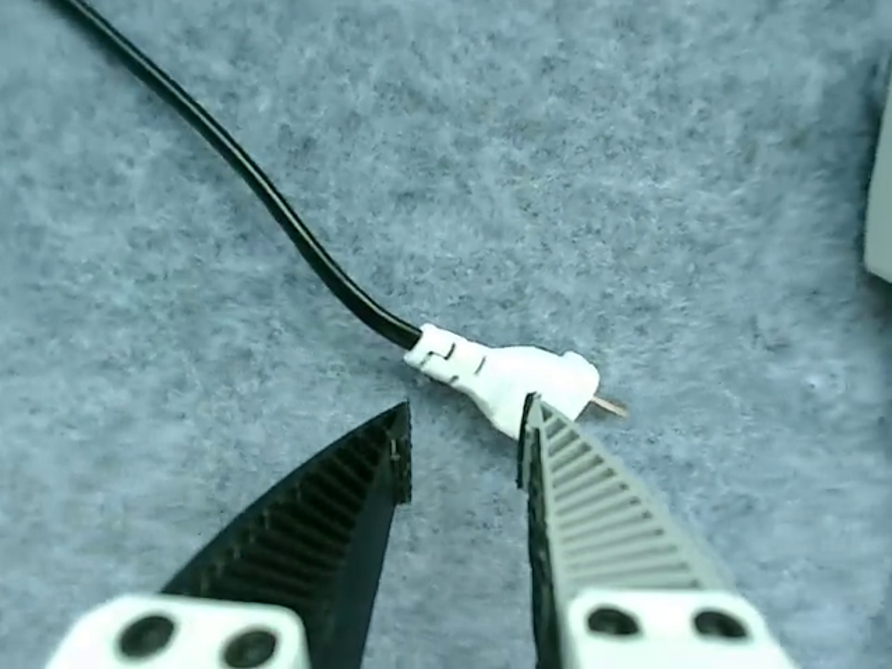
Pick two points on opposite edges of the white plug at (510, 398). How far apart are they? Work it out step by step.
Physical size ≈ 1.9 cm
Opposite edges: (504, 432), (520, 347)
Apparent size = √((520 − 504)² + (432 − 347)²) = 86 px
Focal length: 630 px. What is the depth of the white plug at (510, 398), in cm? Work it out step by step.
Distance from the camera = focal length × physical size / apparent size = 630 × 1.9 / 86 = 13.9 cm
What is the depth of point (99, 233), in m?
0.131
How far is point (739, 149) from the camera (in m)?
0.131
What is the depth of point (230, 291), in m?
0.135
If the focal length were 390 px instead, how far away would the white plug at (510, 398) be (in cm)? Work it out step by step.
Distance from the camera = focal length × physical size / apparent size = 390 × 1.9 / 86 = 8.6 cm
